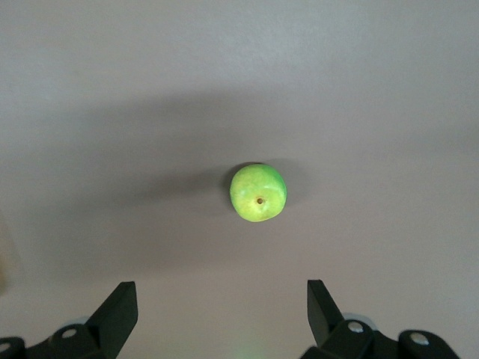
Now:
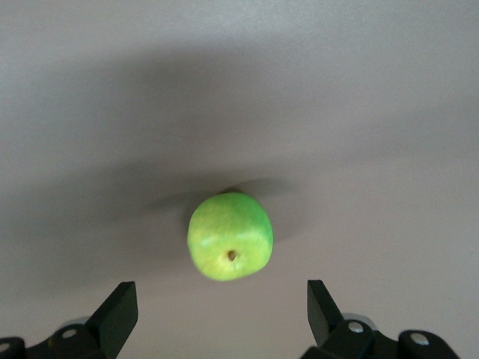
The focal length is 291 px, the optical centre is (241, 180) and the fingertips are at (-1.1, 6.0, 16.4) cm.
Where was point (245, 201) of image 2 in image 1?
[269, 168]
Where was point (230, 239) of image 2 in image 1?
[260, 187]
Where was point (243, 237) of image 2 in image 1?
[269, 187]
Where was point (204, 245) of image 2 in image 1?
[243, 191]
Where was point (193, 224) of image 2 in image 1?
[235, 179]
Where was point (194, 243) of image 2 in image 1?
[237, 190]
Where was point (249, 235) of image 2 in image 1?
[272, 186]
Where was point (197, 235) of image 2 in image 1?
[239, 185]
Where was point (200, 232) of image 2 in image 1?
[241, 183]
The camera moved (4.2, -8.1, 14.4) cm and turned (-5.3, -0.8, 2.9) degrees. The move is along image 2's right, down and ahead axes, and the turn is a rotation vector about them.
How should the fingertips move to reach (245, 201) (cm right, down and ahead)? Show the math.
In image 1: (269, 168)
Lens distortion: small
With the camera's turn undone = (269, 168) rotated by (5.3, 0.8, -2.9) degrees = (272, 139)
Shift in y = 139 − 201 = -62 px
Pixels from centre = 139 − 180 = -41 px
Depth = (focal length × move down − pixels from centre × move ahead) ÷ shift = (291 × (-8.1) − (-41) × 14.4) ÷ (-62) = (-2357.1 − (-590.4)) ÷ (-62) = -1766.7 ÷ (-62) = 28.5 cm
Right of the camera = (x − centre x) × depth ÷ focal length = (245 − 241) × 28.5 ÷ 291 = 0.4 cm
Down from the camera = (y − centre y) × depth ÷ focal length = (201 − 180) × 28.5 ÷ 291 = 2.1 cm
From the fingertips = (right, down, depth) − fingertips = (0.4, 2.1, 28.5) − (-1.1, 6.0, 16.4) = (1.5, -3.9, 12.1) cm
Would the fingertips close on that exact spot? no
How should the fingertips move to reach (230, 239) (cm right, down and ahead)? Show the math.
In image 1: (260, 187)
Lens distortion: small
With the camera's turn undone = (260, 187) rotated by (5.3, 0.8, -2.9) degrees = (264, 159)
Shift in y = 159 − 239 = -80 px
Pixels from centre = 159 − 180 = -21 px
Depth = (focal length × move down − pixels from centre × move ahead) ÷ shift = (291 × (-8.1) − (-21) × 14.4) ÷ (-80) = (-2357.1 − (-302.4)) ÷ (-80) = -2054.7 ÷ (-80) = 25.7 cm
Right of the camera = (x − centre x) × depth ÷ focal length = (230 − 241) × 25.7 ÷ 291 = -1.0 cm
Down from the camera = (y − centre y) × depth ÷ focal length = (239 − 180) × 25.7 ÷ 291 = 5.2 cm
From the fingertips = (right, down, depth) − fingertips = (-1.0, 5.2, 25.7) − (-1.1, 6.0, 16.4) = (0.1, -0.8, 9.3) cm
Would the fingertips close on that exact spot? no
